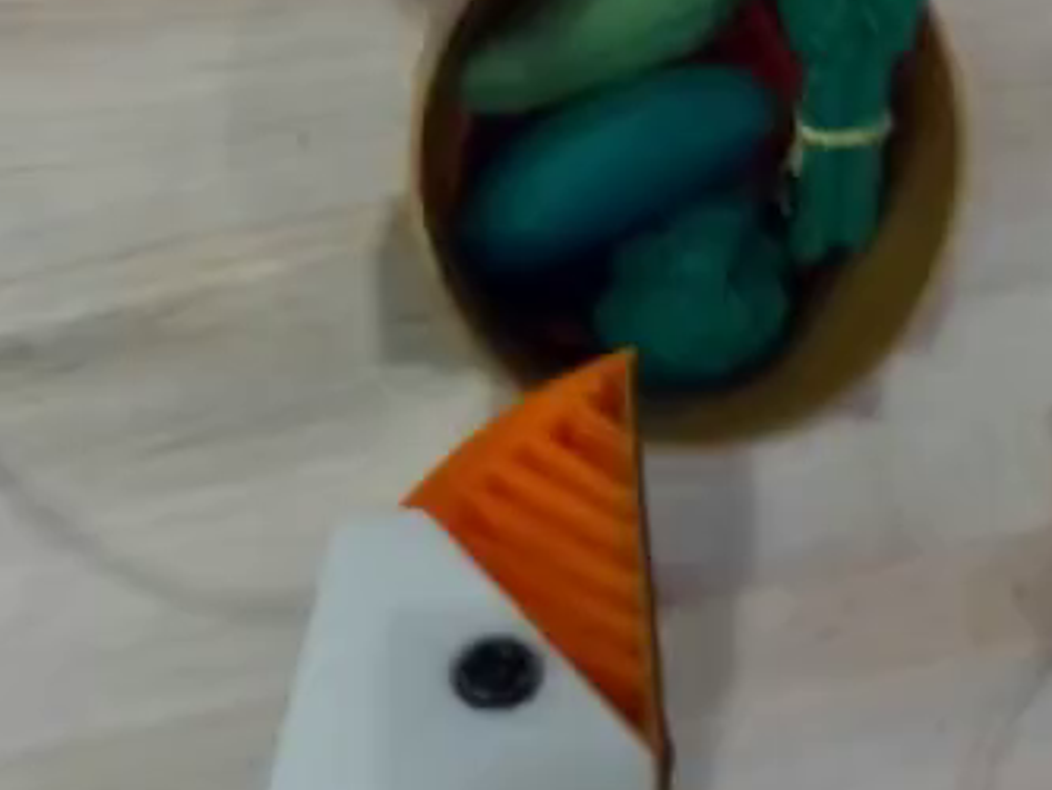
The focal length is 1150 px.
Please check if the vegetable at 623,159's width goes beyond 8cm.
Nope
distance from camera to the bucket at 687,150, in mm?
Roughly 301mm
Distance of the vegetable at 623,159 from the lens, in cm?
Roughly 29.8cm
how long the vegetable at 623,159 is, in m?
Roughly 0.088m
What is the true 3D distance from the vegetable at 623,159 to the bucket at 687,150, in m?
Roughly 0.017m
